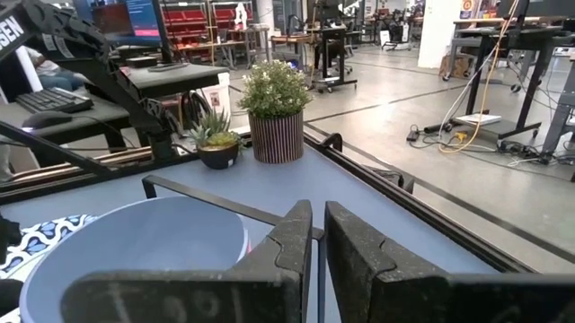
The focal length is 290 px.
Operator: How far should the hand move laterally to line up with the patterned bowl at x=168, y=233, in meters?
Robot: About 0.129 meters left.
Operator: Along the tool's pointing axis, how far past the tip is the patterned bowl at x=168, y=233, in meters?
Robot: Around 0.142 meters to go.
